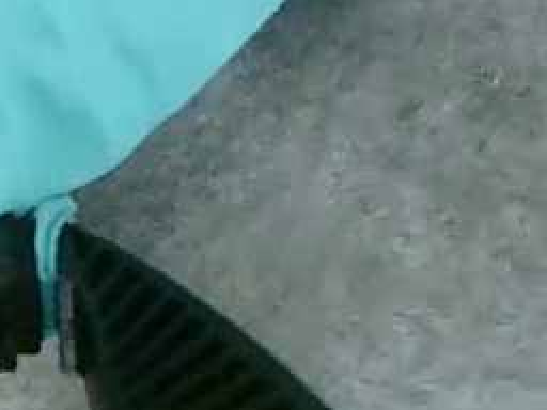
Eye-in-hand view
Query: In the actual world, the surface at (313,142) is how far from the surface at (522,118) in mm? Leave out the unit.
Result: 51
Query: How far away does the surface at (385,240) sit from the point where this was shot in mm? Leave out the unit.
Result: 253
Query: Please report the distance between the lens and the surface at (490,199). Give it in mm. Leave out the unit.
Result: 255
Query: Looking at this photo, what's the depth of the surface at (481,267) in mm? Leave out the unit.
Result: 265
